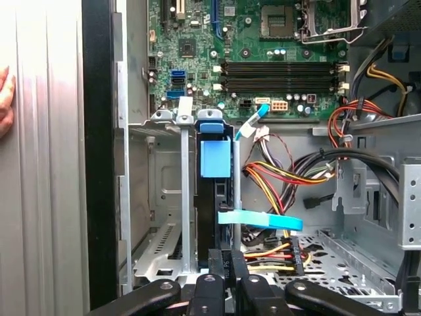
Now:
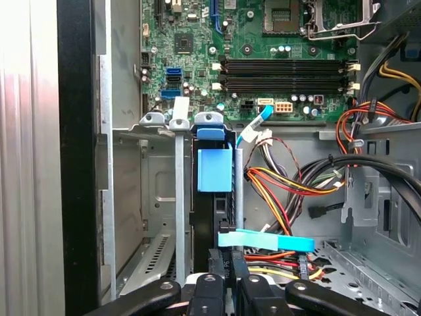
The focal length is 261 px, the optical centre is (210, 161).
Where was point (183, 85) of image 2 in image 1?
[186, 86]
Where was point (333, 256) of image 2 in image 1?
[325, 242]
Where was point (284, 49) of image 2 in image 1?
[279, 52]
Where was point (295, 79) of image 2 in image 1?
[290, 79]
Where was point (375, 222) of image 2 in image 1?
[364, 210]
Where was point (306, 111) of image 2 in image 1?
[300, 109]
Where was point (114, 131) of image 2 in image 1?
[129, 126]
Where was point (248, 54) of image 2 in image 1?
[246, 57]
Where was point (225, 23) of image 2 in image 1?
[225, 29]
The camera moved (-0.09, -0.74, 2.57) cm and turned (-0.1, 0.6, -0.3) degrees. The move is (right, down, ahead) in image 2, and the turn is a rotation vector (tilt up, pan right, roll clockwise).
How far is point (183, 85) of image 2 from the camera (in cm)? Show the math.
Same point in image 1: (186, 86)
Lens distortion: small
Corrected for the turn = (186, 86) rotated by (0.1, -0.6, 0.3) degrees = (184, 85)
Disparity in x = 184 − 183 = 1 px, too small to triangulate
Depth by eye ≈ 28.8 cm
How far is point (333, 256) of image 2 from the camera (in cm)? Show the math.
Same point in image 1: (325, 242)
Lens distortion: small
Corrected for the turn = (325, 242) rotated by (0.1, -0.6, 0.3) degrees = (321, 242)
Disparity in y = 242 − 256 = -14 px
Pixels from centre = 242 − 161 = 81 px
Depth = (focal length × move down − pixels from centre × move ahead) / disparity = (261 × (-0.74) − 81 × 2.57) / (-14) = (-193.14 − 208.17) / (-14) = -401.31 / (-14) = 28.7 cm
